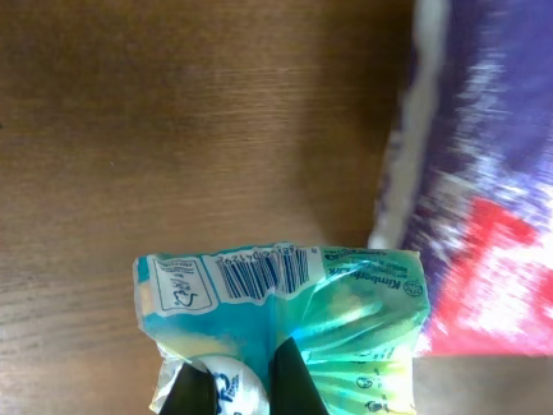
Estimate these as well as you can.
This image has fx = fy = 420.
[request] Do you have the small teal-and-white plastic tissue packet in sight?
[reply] yes
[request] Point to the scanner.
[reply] not in view
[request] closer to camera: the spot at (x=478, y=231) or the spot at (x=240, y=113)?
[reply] the spot at (x=478, y=231)
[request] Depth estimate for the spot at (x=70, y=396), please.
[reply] around 20.4 cm
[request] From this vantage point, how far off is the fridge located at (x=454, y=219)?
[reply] not in this picture
